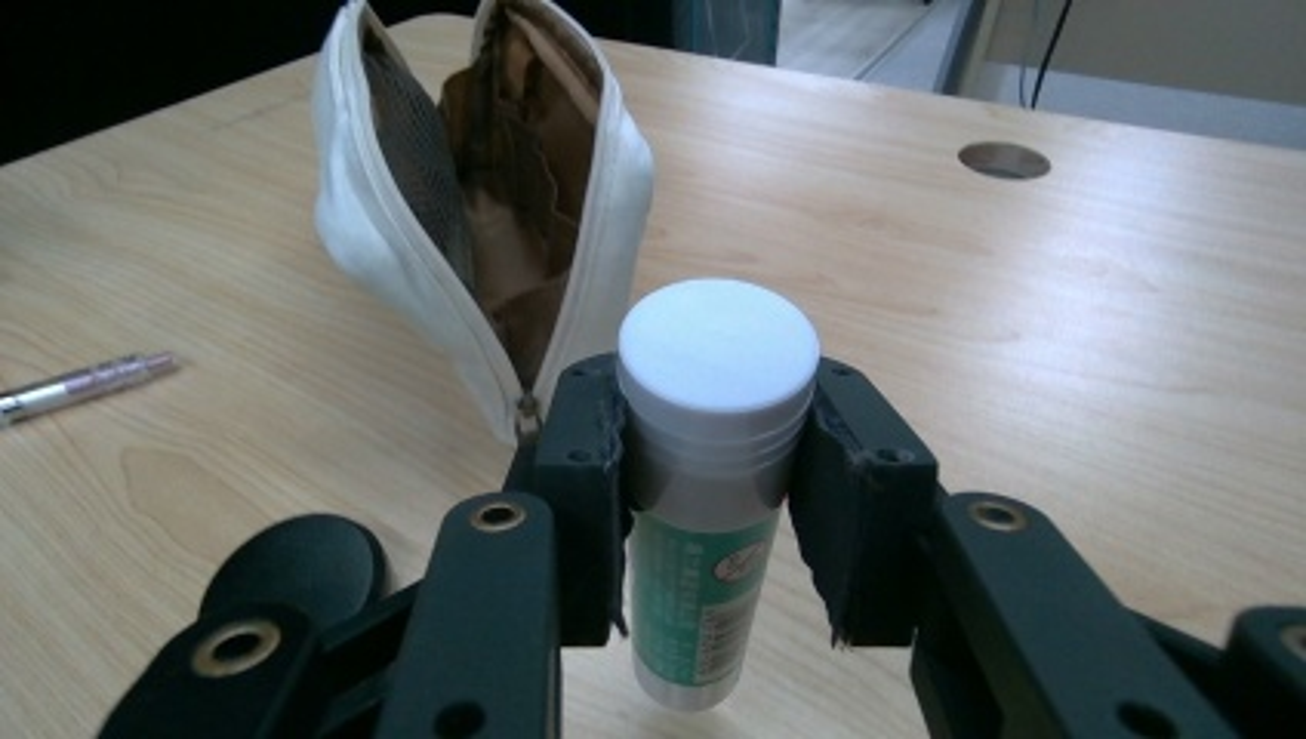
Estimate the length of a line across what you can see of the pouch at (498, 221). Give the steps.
Real span ≈ 9.0 cm
Edges: (315, 221), (645, 221)
Span in pixels = 645 − 315 = 330 px
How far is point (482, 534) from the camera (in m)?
0.067
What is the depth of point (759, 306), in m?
0.087
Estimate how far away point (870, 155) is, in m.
0.396
